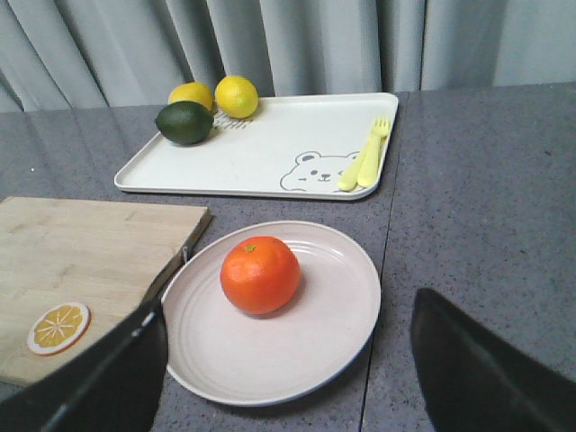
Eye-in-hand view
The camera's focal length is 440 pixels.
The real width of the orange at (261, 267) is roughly 0.068 meters.
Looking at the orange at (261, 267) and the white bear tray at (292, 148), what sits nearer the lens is the orange.
